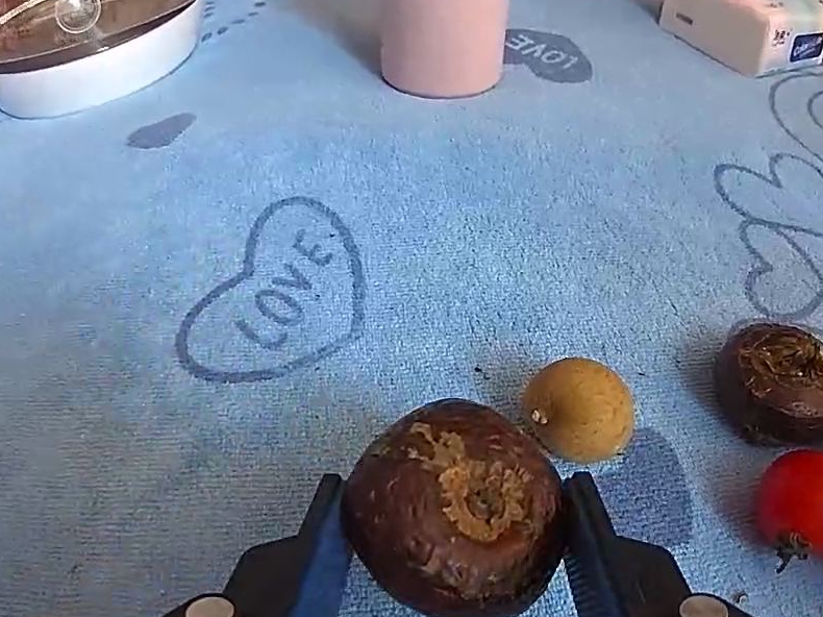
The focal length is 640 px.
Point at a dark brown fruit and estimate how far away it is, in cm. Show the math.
Position in the image: (453, 501)
Opposite edges: (368, 449), (549, 579)
Size in the image = sqrt((549 - 368)^2 + (579 - 449)^2) = 223 px
Physical size: about 4.0 cm
Distance = focal length * physical size / size in the image = 640 * 4.0 / 223 = 11.5 cm
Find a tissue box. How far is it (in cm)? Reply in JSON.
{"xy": [772, 26], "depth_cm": 34.1}
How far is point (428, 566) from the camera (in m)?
0.101
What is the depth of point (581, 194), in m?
0.249
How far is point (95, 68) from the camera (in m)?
0.273
